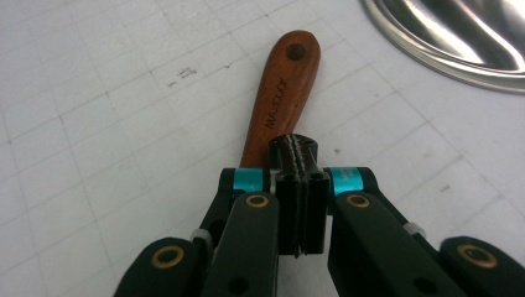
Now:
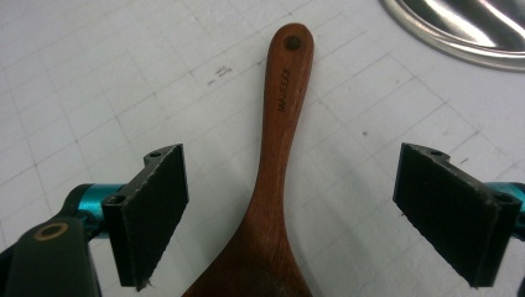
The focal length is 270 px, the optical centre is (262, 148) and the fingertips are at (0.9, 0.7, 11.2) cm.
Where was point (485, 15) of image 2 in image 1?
[474, 29]
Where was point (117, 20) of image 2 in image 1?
[77, 10]
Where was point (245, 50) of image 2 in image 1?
[214, 51]
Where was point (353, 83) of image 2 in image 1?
[328, 94]
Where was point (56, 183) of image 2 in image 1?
out of view
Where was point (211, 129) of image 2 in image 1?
[164, 136]
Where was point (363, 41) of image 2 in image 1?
[343, 49]
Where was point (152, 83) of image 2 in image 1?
[107, 81]
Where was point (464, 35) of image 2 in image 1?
[451, 49]
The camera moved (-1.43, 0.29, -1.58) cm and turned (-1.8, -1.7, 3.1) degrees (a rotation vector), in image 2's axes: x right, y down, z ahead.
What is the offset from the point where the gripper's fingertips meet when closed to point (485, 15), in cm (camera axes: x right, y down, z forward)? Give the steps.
Same point in image 1: (474, 29)
Lens distortion: small
Corrected for the turn = (474, 29) rotated by (1.8, 1.7, -3.1) degrees = (483, 4)
Parallax in y = 4 - 15 = -11 px
Pixels from centre = 4 - 148 = -144 px
Depth = (focal length * move down - pixels from centre * move ahead) / parallax = (270 * 0.29 - (-144) * (-1.58)) / (-11) = (78.3 - 227.52) / (-11) = -149.22 / (-11) = 13.6 cm
Right of the camera ~ 11.4 cm
Down from the camera ~ -6.8 cm
From the fingertips = (right, down, depth) - fingertips = (11.4, -6.8, 13.6) - (0.9, 0.7, 11.2) = (10.5, -7.5, 2.4) cm
If I closed now, would that point be between the fingertips? no
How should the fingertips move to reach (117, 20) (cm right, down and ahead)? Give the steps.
Same point in image 1: (77, 10)
Lens distortion: small
Corrected for the turn = (77, 10) rotated by (1.8, 1.7, -3.1) degrees = (78, 12)
Parallax in x = 78 - 117 = -39 px
Pixels from centre = 78 - 262 = -184 px
Depth = (focal length * move right - pixels from centre * move ahead) / parallax = (270 * (-1.43) - (-184) * (-1.58)) / (-39) = (-386.1 - 290.72) / (-39) = -676.82 / (-39) = 17.4 cm
Right of the camera ~ -9.5 cm
Down from the camera ~ -8.3 cm
From the fingertips = (right, down, depth) - fingertips = (-9.5, -8.3, 17.4) - (0.9, 0.7, 11.2) = (-10.4, -9.0, 6.2) cm
If I closed now, would that point be between the fingertips? no
